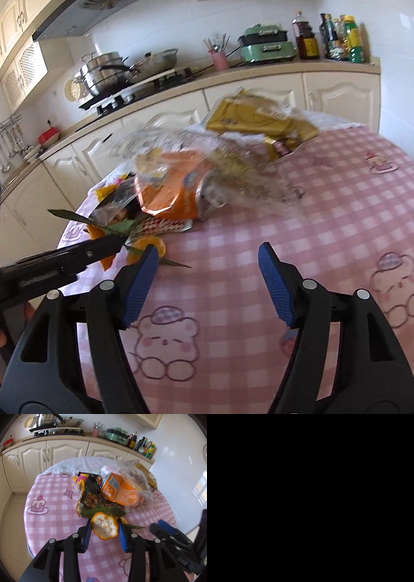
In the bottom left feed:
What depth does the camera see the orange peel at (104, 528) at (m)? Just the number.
0.106
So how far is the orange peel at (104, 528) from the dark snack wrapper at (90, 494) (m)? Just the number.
0.068
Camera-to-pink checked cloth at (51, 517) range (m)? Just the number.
0.124
